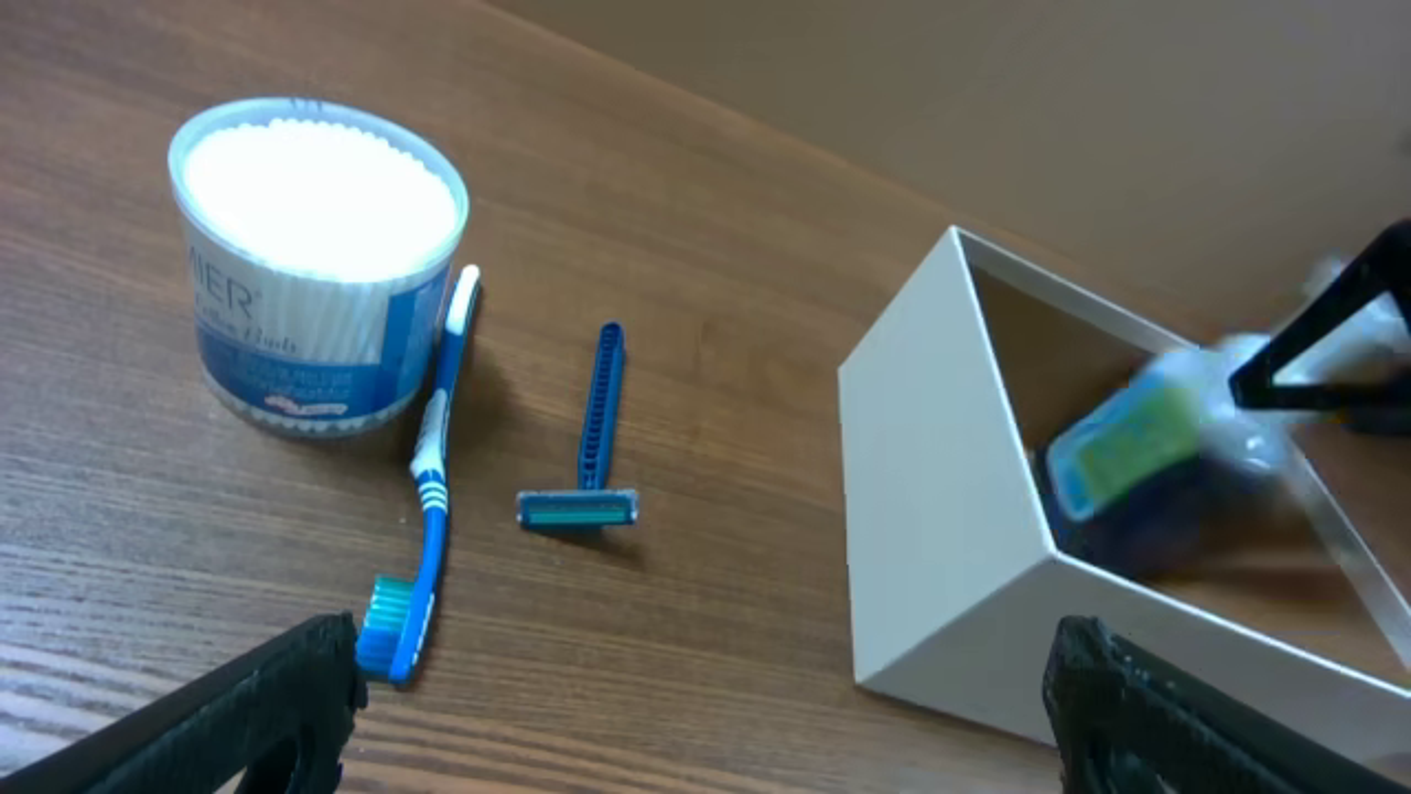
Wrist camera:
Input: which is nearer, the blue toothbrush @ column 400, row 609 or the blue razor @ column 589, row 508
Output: the blue toothbrush
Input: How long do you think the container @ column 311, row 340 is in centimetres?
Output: 11.0 cm
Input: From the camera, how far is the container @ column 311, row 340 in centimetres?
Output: 21.3 cm
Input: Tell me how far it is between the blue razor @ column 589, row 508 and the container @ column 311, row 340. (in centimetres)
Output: 10.4 cm
